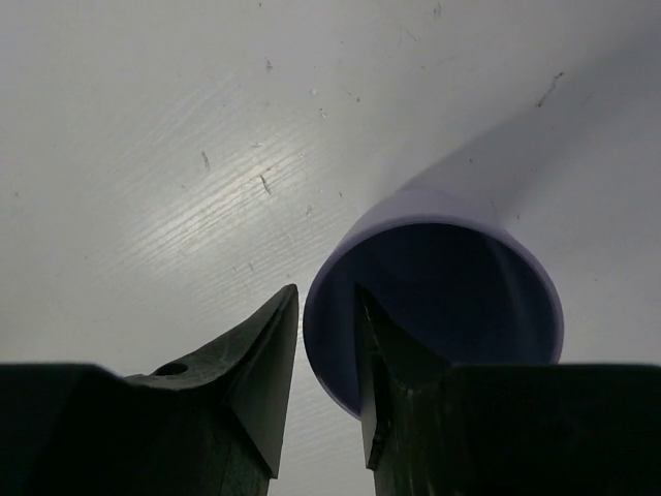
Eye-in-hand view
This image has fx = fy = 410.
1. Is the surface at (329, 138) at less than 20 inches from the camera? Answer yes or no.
yes
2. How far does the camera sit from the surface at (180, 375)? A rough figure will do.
About 3 inches.
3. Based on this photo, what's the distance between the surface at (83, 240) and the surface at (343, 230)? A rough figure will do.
Somewhere around 7 inches.
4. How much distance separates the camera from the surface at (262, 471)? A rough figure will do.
4 inches.
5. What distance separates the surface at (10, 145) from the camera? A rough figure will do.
About 10 inches from the camera.
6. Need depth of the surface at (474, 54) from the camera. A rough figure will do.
I'd say 7 inches.
